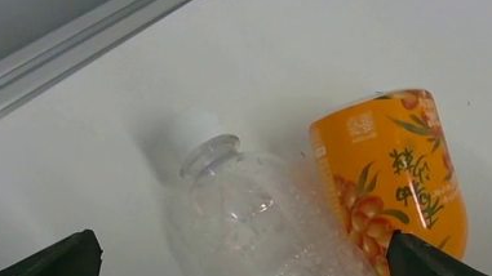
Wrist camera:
Operator: Numbering the items starting from the image's left edge, which gets number 1, the white cap @ (195, 124) or the orange bottle @ (381, 155)?
[A] the orange bottle
[B] the white cap
Robot: [B]
Operator: Suppose a tracker confused the two and placed the white cap @ (195, 124) at the orange bottle @ (381, 155)'s location. In the image, is its error toward the right or left?
[A] left
[B] right
Robot: [B]
